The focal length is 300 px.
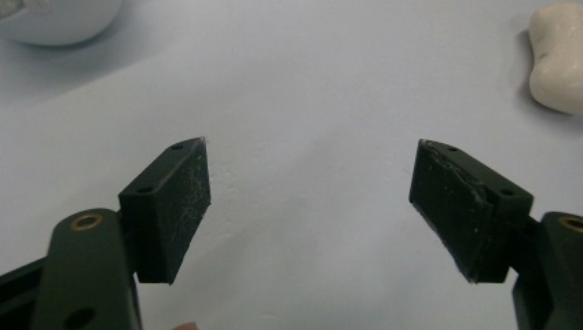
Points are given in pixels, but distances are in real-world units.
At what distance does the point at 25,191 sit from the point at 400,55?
0.244 m

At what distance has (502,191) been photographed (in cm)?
7.4

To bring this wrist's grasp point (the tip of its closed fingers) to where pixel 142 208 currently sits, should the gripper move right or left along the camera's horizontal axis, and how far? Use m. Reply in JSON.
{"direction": "left", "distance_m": 0.041}

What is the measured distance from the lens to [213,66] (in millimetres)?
194

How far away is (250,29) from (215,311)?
18.0 centimetres

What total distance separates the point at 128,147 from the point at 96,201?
1.29 inches

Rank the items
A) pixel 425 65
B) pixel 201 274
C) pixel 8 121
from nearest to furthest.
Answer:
pixel 201 274
pixel 8 121
pixel 425 65

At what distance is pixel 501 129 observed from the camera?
0.651 ft

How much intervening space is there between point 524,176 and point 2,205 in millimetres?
292

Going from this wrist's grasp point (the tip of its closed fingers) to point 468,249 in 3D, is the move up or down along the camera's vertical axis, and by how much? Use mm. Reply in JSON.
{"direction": "down", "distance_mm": 27}

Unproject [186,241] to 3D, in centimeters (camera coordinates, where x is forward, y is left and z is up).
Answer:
(8.9, 3.1, -2.3)

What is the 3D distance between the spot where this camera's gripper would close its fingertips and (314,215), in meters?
0.062

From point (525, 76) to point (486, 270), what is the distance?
212 mm

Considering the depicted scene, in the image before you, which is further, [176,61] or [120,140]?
[176,61]

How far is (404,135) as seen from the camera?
18.8cm

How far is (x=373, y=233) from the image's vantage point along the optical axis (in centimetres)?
16.0

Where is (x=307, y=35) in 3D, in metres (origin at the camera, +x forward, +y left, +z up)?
(0.214, -0.011, 0.094)

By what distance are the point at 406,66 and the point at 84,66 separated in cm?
21.3

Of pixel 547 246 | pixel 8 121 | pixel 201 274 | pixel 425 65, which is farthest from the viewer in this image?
pixel 425 65

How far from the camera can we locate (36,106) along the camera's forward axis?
171 millimetres

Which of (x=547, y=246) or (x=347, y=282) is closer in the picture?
(x=547, y=246)

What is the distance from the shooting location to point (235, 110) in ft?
0.600

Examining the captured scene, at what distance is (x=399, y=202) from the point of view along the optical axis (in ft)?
0.553

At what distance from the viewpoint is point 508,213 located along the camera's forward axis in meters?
0.071

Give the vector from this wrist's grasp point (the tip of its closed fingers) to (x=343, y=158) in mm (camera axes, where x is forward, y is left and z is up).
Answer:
(69, -26, -1)

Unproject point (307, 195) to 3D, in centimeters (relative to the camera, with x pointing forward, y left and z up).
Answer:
(16.5, -0.9, -1.7)

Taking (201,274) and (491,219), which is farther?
(201,274)
